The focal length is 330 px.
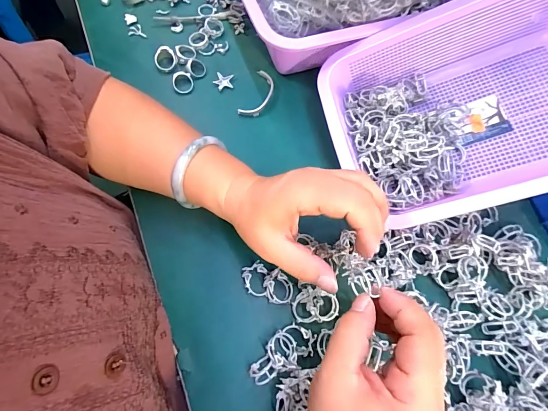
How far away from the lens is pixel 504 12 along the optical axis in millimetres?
313

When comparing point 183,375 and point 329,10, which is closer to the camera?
point 183,375

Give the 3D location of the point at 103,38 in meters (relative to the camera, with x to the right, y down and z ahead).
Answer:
(-0.206, -0.202, 0.382)

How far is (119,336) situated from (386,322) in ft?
0.594

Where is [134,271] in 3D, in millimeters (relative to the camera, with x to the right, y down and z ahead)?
(-105, 49, 245)

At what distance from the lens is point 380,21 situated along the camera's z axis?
327 mm

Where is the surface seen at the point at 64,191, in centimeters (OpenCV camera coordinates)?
(-14.9, -1.0, 23.0)

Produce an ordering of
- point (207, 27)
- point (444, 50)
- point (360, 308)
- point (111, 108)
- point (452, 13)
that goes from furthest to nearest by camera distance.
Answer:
1. point (207, 27)
2. point (444, 50)
3. point (452, 13)
4. point (111, 108)
5. point (360, 308)

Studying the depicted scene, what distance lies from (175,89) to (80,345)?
278mm

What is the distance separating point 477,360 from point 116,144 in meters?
0.381

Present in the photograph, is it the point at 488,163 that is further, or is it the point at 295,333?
the point at 488,163

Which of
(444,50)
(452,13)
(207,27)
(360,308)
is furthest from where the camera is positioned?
(207,27)

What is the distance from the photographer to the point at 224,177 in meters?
0.266

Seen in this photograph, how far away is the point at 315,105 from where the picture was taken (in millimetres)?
381

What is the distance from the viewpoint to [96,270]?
0.211 metres

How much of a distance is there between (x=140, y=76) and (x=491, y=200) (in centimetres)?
37.4

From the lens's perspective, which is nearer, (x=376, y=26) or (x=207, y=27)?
(x=376, y=26)

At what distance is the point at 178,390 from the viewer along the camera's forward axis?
302 mm

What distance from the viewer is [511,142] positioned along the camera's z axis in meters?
0.329

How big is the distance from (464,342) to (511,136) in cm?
20.6

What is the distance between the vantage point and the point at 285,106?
0.380 m

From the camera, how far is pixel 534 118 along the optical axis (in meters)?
0.326

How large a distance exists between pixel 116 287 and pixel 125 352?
1.63 inches
